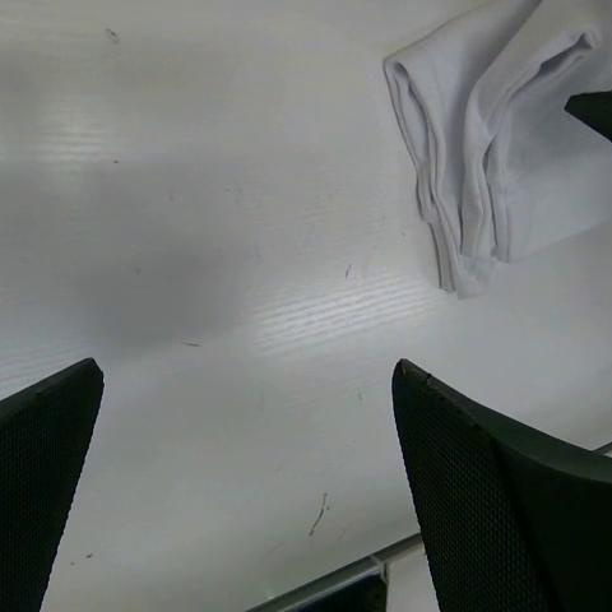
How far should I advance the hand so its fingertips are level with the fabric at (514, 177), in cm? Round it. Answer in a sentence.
The remaining forward travel before the fingers are even with the fabric at (514, 177) is 20 centimetres.

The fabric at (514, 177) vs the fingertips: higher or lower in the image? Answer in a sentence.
In the image, the fabric at (514, 177) appears higher than the fingertips.

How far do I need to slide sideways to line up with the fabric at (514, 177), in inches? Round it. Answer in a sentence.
With respect to the gripper tips, the lateral displacement of the fabric at (514, 177) is 7 inches right.

